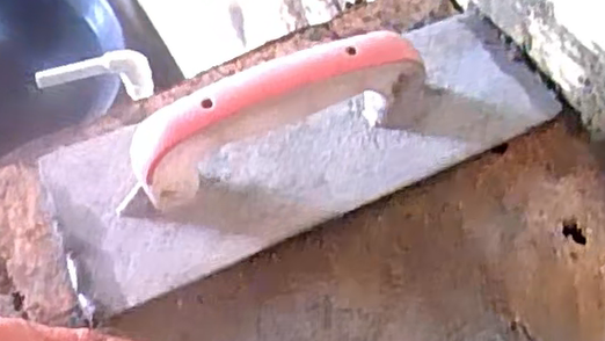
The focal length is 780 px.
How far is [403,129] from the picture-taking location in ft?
1.446

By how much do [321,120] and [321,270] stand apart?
94mm

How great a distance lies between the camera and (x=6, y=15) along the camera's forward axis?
4.982 feet

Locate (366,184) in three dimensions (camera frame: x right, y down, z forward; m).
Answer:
(0.034, 0.008, 0.417)

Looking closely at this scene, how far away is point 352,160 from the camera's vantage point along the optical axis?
1.394 feet

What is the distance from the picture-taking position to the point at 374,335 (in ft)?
1.230

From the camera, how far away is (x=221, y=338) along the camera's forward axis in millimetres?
375

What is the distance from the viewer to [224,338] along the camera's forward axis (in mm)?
376

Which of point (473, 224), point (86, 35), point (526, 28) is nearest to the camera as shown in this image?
point (473, 224)

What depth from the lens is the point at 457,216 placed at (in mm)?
412

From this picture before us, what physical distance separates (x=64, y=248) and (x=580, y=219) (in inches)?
10.55

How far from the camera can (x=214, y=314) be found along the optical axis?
0.382 metres

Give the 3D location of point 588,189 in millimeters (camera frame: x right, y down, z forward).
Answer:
(154, 10, 422)

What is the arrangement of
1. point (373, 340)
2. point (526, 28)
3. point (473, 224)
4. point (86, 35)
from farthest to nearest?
point (86, 35) → point (526, 28) → point (473, 224) → point (373, 340)

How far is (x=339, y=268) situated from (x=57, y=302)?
14.2cm

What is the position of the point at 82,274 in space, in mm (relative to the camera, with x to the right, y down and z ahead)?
(-110, 52, 388)

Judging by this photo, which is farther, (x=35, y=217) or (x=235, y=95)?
(x=35, y=217)

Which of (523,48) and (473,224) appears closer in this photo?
(473,224)

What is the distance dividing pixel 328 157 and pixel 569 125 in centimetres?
13.8

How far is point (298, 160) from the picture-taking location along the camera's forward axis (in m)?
0.427

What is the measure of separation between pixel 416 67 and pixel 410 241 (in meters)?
0.091

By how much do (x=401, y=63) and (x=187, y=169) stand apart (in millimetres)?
123

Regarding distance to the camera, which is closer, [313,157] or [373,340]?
[373,340]
